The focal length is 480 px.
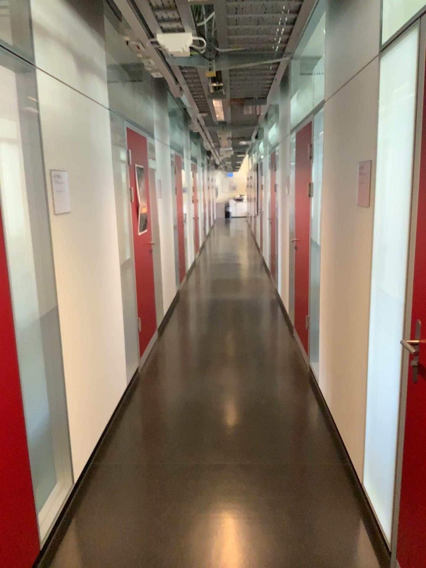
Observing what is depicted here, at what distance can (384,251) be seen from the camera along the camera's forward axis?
6.42 feet

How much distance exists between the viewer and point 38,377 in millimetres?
2230

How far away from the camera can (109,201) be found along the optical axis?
11.0ft

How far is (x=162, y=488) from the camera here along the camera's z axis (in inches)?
101

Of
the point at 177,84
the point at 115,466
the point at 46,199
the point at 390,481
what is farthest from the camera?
the point at 177,84

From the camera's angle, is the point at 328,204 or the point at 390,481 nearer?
the point at 390,481

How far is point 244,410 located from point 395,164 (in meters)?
2.17

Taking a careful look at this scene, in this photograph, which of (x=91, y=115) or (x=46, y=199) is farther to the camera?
(x=91, y=115)

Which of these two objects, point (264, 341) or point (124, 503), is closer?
point (124, 503)

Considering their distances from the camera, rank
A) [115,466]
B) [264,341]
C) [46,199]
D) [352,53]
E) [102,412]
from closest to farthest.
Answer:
[46,199], [352,53], [115,466], [102,412], [264,341]

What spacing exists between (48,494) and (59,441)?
0.80 feet

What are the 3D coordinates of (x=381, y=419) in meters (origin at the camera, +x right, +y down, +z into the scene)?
(0.75, 0.62, 2.10)

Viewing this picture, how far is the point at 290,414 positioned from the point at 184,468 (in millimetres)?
957

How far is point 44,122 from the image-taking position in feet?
7.14

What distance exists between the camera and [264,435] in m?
3.10

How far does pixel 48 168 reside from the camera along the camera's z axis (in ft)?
7.31

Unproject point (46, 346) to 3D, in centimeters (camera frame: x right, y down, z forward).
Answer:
(-79, 33, 228)

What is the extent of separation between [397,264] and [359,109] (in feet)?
2.93

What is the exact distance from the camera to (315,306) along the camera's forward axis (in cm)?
369

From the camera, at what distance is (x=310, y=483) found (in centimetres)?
258

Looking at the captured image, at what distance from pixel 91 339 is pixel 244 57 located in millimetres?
1845

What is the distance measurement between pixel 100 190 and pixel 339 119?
1554 millimetres

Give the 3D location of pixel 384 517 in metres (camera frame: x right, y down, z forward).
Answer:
(0.76, 1.06, 2.11)
